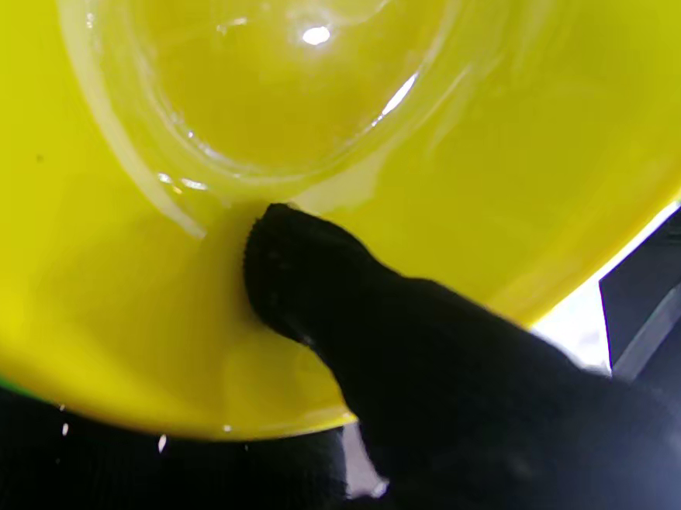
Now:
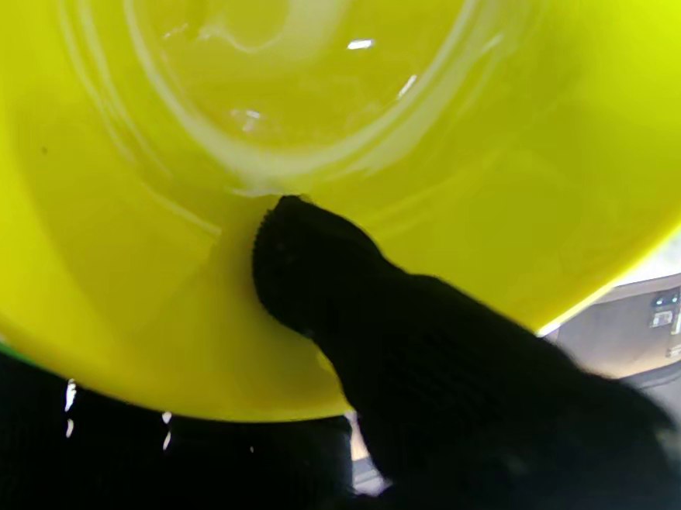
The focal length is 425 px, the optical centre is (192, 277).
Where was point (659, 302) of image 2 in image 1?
hidden
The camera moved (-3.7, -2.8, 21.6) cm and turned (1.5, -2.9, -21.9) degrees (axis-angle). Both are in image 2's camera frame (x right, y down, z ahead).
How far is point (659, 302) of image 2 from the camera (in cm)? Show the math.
Match in image 1: hidden, so can't triangulate
Depth ≈ 52.8 cm
